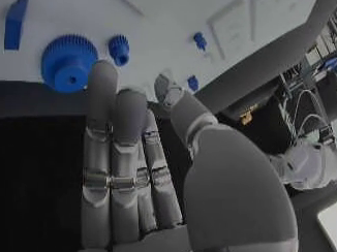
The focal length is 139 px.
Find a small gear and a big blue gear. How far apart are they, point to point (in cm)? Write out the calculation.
Small gear: pixel (120, 49), depth ≈ 11.8 cm
Big blue gear: pixel (70, 63), depth ≈ 9.3 cm
Offset in the image plane ≈ 4.3 cm
Depth offset = 11.8 - 9.3 = 2.5 cm
Total distance = √(offset in the image plane² + depth offset²) = √(4.3² + 2.5²) = 5.0 cm
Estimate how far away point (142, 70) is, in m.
0.188
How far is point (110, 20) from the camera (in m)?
0.101
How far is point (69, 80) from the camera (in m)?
0.105
